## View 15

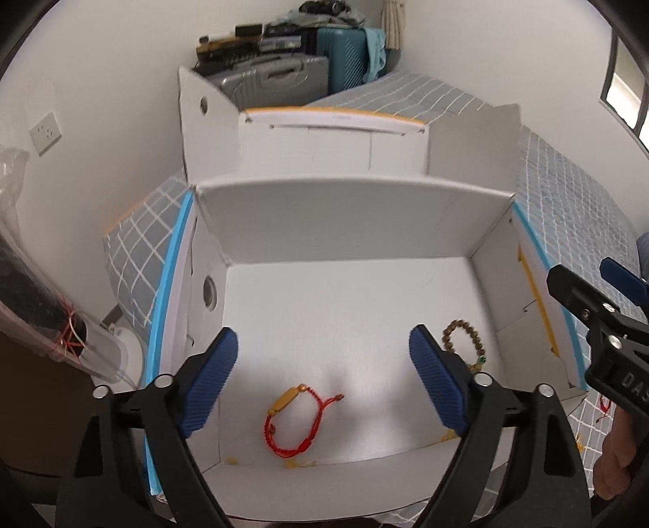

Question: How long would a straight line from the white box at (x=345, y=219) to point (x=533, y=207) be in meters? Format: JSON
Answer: {"estimate_m": 0.570}

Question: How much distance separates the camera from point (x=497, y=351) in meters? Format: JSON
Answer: {"estimate_m": 0.245}

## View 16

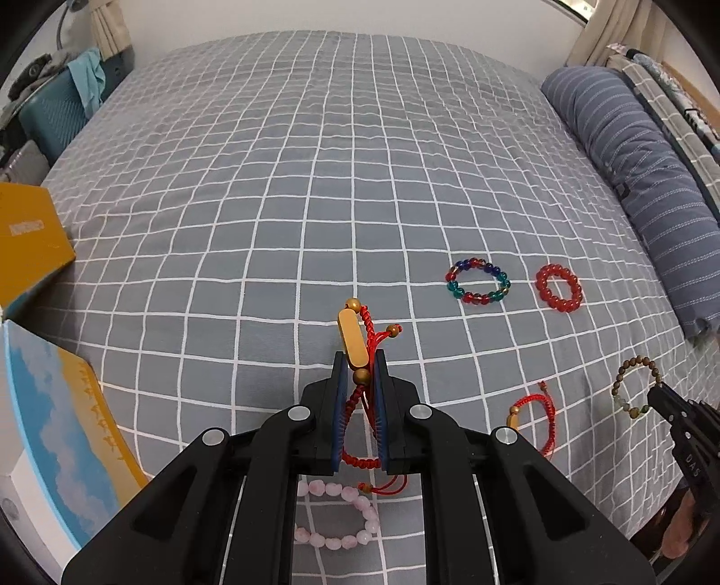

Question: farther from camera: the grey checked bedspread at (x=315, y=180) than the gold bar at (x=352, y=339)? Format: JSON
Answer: {"estimate": true}

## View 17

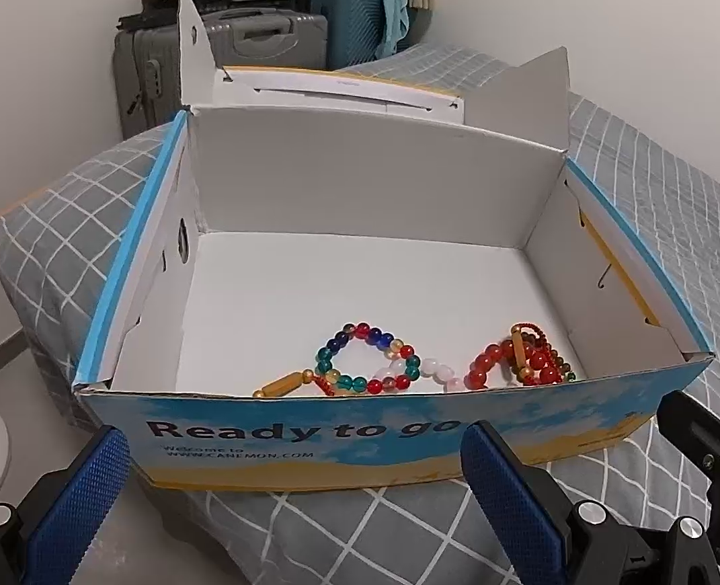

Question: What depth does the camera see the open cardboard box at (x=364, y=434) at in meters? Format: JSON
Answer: {"estimate_m": 0.162}

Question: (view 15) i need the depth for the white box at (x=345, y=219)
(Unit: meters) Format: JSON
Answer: {"estimate_m": 0.242}

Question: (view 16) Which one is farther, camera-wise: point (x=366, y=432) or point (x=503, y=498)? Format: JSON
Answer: {"estimate": "point (x=366, y=432)"}

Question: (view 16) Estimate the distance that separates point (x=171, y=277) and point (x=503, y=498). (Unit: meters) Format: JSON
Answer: {"estimate_m": 0.295}

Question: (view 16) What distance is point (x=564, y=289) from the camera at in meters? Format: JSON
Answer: {"estimate_m": 0.281}

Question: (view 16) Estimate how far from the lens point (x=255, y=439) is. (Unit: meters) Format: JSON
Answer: {"estimate_m": 0.061}

